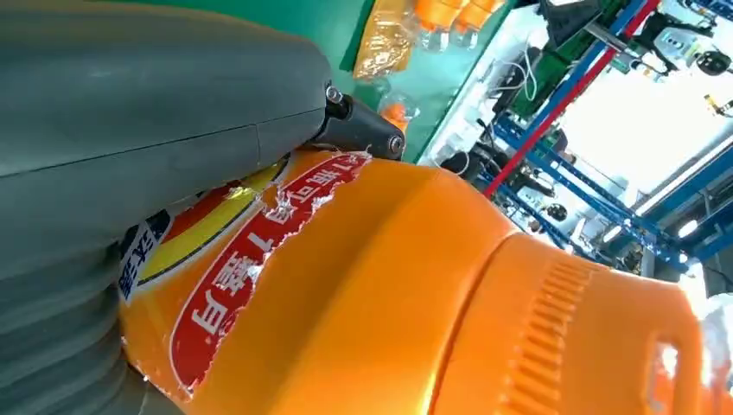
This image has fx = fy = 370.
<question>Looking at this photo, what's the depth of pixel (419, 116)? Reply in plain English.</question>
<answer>The z-distance from the camera to pixel (419, 116) is 76.0 cm.</answer>
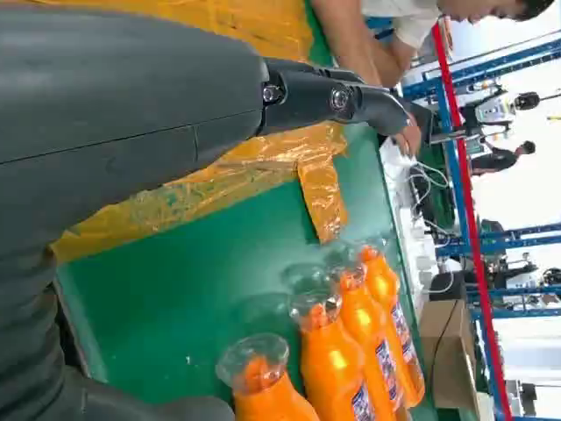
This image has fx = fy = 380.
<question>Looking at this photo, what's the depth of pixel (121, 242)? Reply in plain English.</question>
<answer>The z-distance from the camera to pixel (121, 242) is 27.1 cm.</answer>
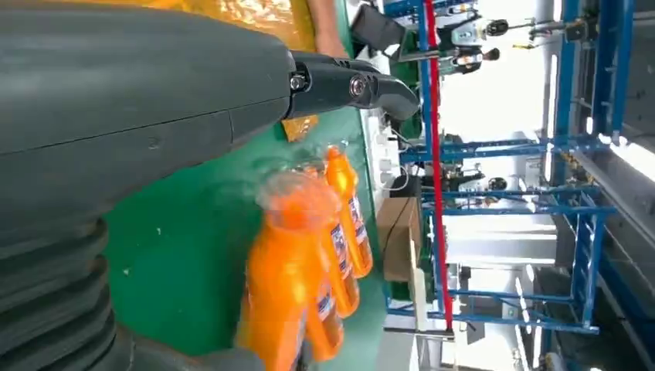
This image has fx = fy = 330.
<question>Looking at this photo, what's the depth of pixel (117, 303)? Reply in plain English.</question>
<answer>The z-distance from the camera to pixel (117, 303) is 26.7 cm.</answer>
